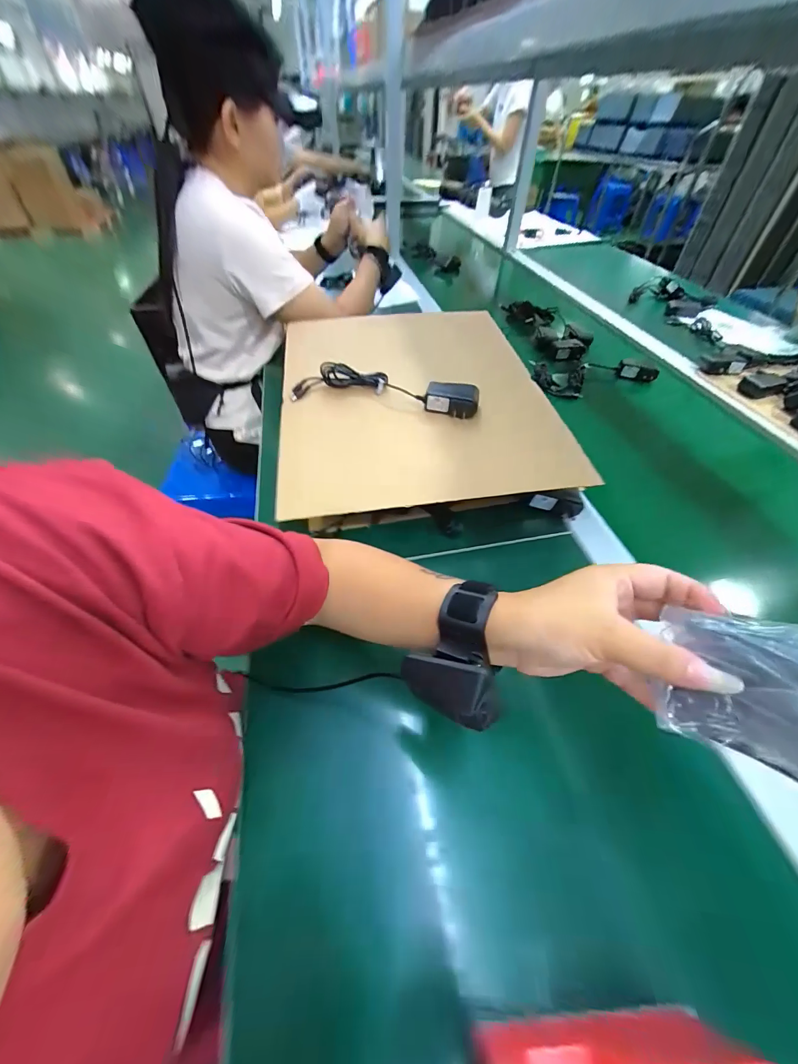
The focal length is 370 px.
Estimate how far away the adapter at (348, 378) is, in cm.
53.3
